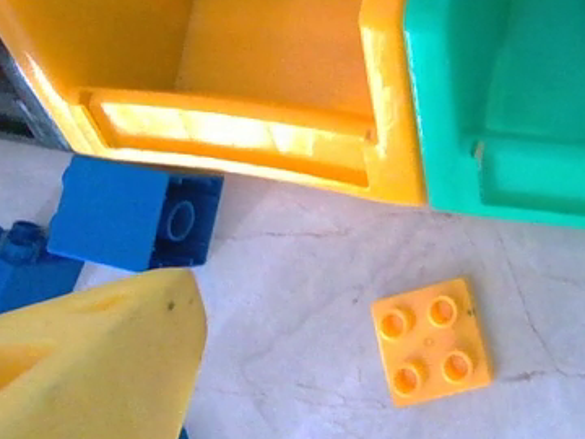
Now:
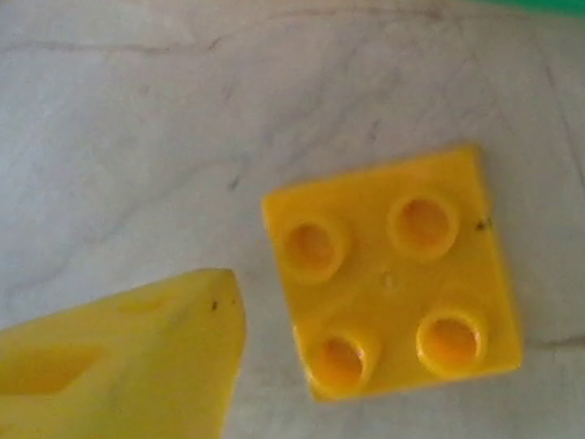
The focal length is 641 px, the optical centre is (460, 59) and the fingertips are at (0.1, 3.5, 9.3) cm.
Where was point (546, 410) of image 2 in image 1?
[510, 415]
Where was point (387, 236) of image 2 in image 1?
[427, 318]
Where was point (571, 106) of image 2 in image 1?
[512, 257]
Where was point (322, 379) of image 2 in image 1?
[398, 388]
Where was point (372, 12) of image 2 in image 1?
[420, 214]
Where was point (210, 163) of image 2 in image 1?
[344, 290]
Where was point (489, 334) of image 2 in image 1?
[474, 363]
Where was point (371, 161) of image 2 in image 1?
[420, 285]
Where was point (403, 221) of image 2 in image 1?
[433, 310]
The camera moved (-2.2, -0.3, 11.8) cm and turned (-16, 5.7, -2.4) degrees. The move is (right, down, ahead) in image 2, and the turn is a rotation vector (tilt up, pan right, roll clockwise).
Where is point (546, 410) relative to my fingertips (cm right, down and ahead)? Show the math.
In image 1: (510, 415)
Lens distortion: small
With the camera's turn undone = (510, 415) rotated by (16, -5.7, 2.4) degrees = (434, 207)
Shift in y = 207 - 410 = -203 px
Pixels from centre = 207 - 59 = 148 px
Depth = (focal length × move down - pixels from centre × move ahead) / shift = (641 × (-0.3) - 148 × 11.8) / (-203) = (-192.3 - 1746.4) / (-203) = -1938.7 / (-203) = 9.6 cm
Right of the camera = (x - centre x) × depth / focal length = (546 - 460) × 9.6 / 641 = 1.3 cm
Down from the camera = (y - centre y) × depth / focal length = (410 - 59) × 9.6 / 641 = 5.3 cm
From the fingertips = (right, down, depth) - fingertips = (1.3, 5.3, 9.6) - (0.1, 3.5, 9.3) = (1.2, 1.8, 0.3) cm
Between the fingers? maybe
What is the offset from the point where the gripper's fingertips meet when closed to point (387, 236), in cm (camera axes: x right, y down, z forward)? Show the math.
In image 1: (427, 318)
Lens distortion: small
With the camera's turn undone = (427, 318) rotated by (16, -5.7, 2.4) degrees = (360, 125)
Shift in y = 125 - 236 = -111 px
Pixels from centre = 125 - 59 = 66 px
Depth = (focal length × move down - pixels from centre × move ahead) / shift = (641 × (-0.3) - 66 × 11.8) / (-111) = (-192.3 - 778.8) / (-111) = -971.1 / (-111) = 8.7 cm
Right of the camera = (x - centre x) × depth / focal length = (387 - 460) × 8.7 / 641 = -1.0 cm
Down from the camera = (y - centre y) × depth / focal length = (236 - 59) × 8.7 / 641 = 2.4 cm
From the fingertips = (right, down, depth) - fingertips = (-1.0, 2.4, 8.7) - (0.1, 3.5, 9.3) = (-1.1, -1.1, -0.6) cm
Between the fingers? maybe
